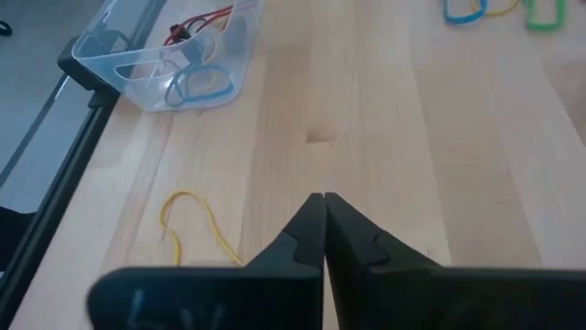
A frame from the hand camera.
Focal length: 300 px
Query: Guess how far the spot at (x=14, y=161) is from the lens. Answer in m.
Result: 1.653 metres
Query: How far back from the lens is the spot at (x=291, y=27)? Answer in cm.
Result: 34.0 centimetres
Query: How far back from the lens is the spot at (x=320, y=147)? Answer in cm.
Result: 24.5 centimetres
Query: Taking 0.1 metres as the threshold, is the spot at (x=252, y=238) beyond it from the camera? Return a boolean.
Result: true
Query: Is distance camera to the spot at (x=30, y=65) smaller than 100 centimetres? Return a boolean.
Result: false
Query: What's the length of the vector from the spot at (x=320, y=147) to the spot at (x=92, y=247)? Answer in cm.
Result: 20.9 centimetres
